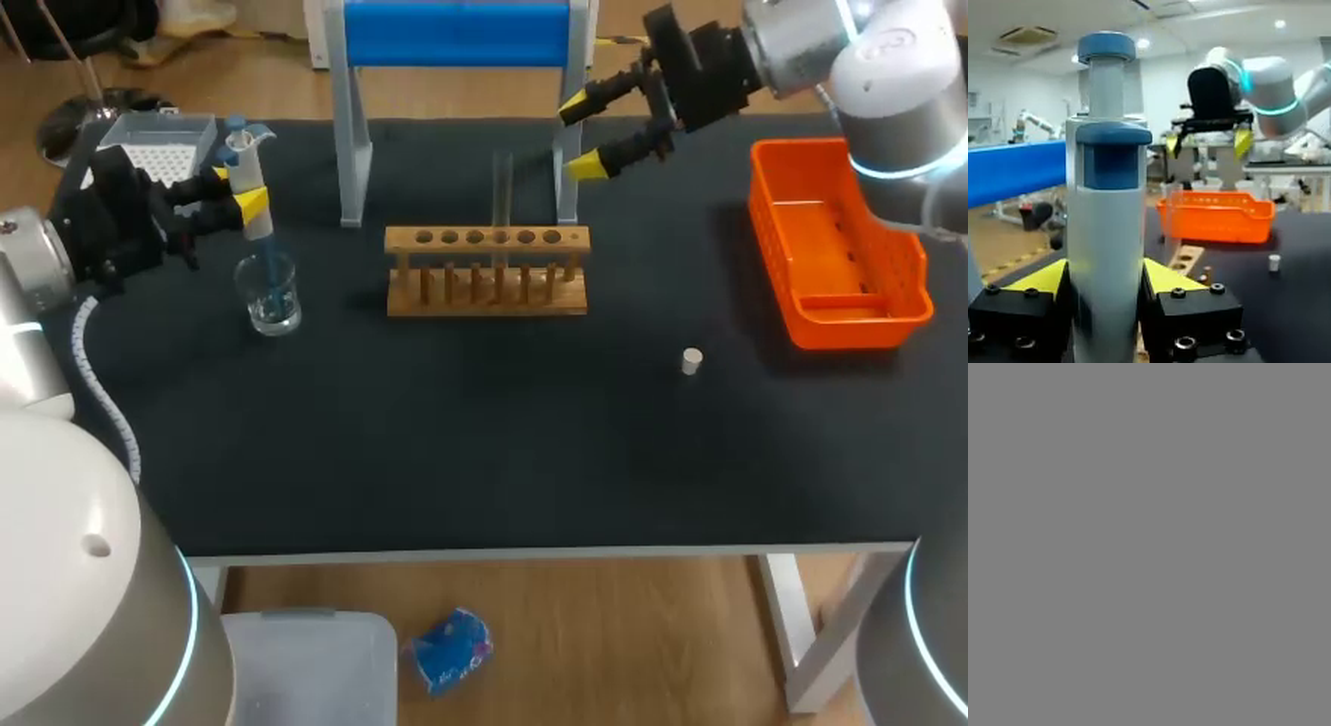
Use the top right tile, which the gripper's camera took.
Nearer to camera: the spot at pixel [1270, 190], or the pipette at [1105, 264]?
pipette at [1105, 264]
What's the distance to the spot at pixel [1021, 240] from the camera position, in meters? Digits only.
2.766
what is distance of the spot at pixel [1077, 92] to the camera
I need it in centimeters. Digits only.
644.1
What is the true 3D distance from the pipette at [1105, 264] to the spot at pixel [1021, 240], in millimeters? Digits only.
3020
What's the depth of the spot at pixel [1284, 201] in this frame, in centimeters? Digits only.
261.0
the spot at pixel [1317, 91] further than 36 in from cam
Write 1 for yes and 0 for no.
0
